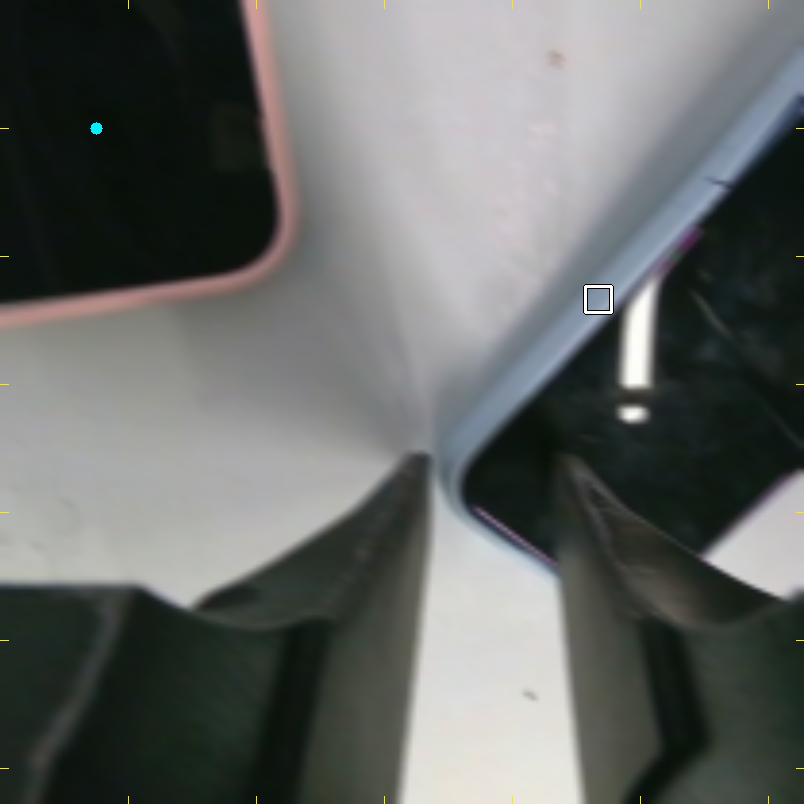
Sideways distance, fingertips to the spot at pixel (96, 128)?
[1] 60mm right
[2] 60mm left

2

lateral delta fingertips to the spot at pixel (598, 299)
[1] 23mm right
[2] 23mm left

1

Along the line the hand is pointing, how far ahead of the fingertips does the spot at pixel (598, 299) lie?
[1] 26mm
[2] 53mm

1

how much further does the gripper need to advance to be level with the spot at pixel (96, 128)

16mm.

